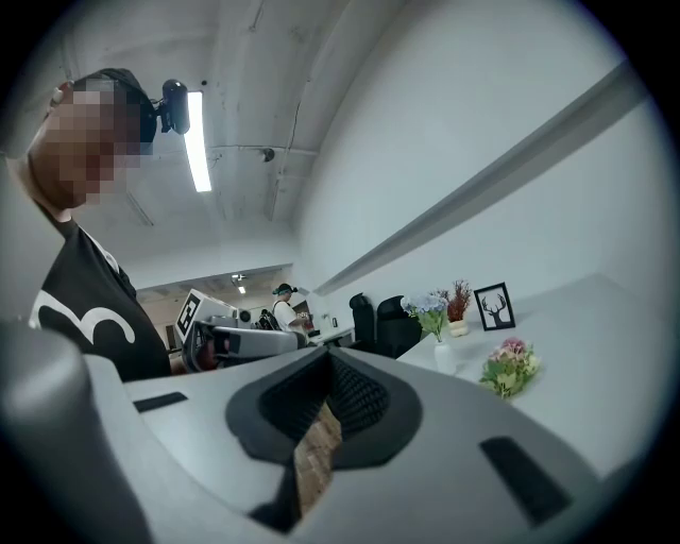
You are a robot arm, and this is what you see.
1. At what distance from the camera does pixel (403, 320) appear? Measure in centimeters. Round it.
roughly 116 centimeters
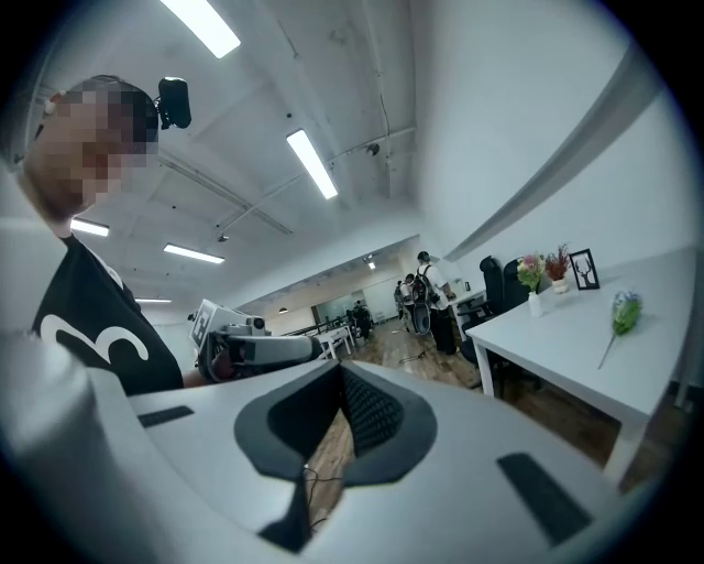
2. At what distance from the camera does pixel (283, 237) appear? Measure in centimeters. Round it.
roughly 391 centimeters
